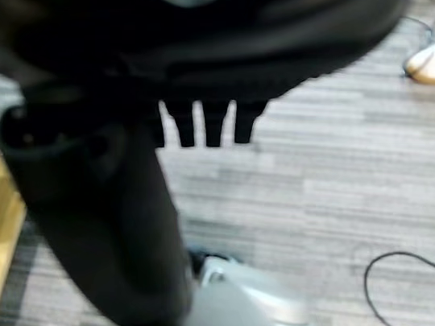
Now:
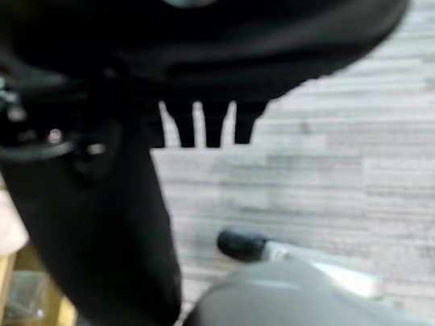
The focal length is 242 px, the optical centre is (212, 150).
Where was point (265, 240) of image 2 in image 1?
[207, 255]
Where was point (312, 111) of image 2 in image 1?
[265, 130]
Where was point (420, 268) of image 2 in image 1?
[348, 286]
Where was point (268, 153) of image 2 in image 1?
[220, 167]
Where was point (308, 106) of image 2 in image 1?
[261, 125]
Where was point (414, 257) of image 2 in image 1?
[343, 274]
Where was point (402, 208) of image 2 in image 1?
[335, 227]
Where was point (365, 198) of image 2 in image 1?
[304, 216]
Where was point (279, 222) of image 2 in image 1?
[224, 236]
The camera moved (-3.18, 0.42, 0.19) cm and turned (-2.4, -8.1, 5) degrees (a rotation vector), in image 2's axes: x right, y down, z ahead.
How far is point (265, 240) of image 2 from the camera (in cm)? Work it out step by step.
In image 1: (207, 255)
Lens distortion: small
Corrected for the turn = (207, 255) rotated by (2.4, 8.1, -5) degrees = (250, 243)
Parallax in x = 250 − 265 = -15 px
Pixels from centre = 250 − 212 = 38 px
Depth = (focal length × move right − pixels from centre × move ahead) / parallax = (242 × (-3.18) − 38 × 0.19) / (-15) = (-769.56 − 7.22) / (-15) = -776.78 / (-15) = 51.8 cm
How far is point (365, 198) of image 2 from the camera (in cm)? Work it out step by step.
In image 1: (304, 216)
Lens distortion: small
Corrected for the turn = (304, 216) rotated by (2.4, 8.1, -5) degrees = (350, 199)
Parallax in x = 350 − 365 = -15 px
Pixels from centre = 350 − 212 = 138 px
Depth = (focal length × move right − pixels from centre × move ahead) / parallax = (242 × (-3.18) − 138 × 0.19) / (-15) = (-769.56 − 26.22) / (-15) = -795.78 / (-15) = 53.1 cm
